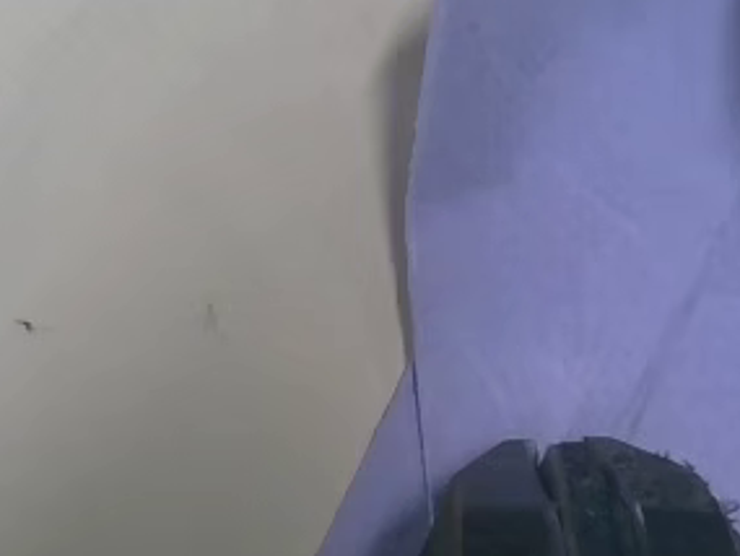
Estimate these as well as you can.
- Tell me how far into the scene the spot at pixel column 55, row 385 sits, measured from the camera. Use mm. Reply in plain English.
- The z-distance from the camera to the spot at pixel column 55, row 385 is 103 mm.
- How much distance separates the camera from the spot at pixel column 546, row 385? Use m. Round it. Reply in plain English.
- From where the picture was taken, the spot at pixel column 546, row 385 is about 0.10 m away.
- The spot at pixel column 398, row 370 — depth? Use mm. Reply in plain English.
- Seen from the camera, the spot at pixel column 398, row 370 lies at a depth of 103 mm.
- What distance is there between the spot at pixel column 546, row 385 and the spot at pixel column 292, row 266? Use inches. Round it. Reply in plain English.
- The distance from the spot at pixel column 546, row 385 to the spot at pixel column 292, row 266 is 1 in.
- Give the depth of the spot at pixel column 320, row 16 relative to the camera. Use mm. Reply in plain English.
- Looking through the camera, the spot at pixel column 320, row 16 is about 127 mm away.
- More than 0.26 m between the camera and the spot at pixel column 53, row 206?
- No.
